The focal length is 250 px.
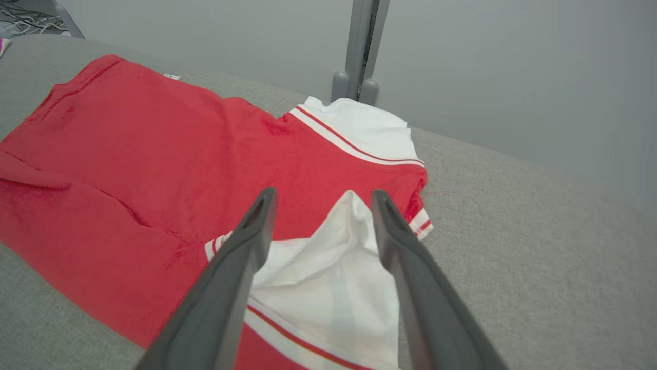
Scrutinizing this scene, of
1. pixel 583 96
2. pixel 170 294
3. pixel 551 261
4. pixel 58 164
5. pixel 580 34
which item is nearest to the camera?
pixel 170 294

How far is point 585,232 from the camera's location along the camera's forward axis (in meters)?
0.234

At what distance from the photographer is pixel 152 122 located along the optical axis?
0.896 ft

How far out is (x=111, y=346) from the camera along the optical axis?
0.156 metres

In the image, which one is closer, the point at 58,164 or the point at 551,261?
the point at 551,261

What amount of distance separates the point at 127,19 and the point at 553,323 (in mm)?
1065

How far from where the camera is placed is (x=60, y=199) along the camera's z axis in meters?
0.210

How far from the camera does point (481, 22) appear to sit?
1.299ft

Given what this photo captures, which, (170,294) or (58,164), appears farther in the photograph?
(58,164)

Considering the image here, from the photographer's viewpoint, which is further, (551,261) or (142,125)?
(142,125)

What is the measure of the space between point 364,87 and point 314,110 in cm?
32.7

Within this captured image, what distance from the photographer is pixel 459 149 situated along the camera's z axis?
0.972ft

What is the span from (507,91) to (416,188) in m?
0.391

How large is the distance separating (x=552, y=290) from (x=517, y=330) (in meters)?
0.051

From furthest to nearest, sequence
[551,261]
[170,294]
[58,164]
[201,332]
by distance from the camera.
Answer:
[58,164], [551,261], [170,294], [201,332]

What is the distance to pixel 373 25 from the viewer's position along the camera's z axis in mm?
475

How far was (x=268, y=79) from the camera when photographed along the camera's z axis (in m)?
0.660

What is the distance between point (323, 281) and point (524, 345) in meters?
0.153

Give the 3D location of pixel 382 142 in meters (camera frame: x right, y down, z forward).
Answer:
(0.061, -0.044, 0.276)

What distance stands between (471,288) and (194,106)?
1.095ft

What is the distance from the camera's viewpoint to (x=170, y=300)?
171 mm

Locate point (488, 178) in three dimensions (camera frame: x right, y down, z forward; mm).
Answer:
(172, -4, 266)

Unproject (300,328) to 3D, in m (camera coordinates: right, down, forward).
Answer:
(-0.017, 0.092, 0.156)
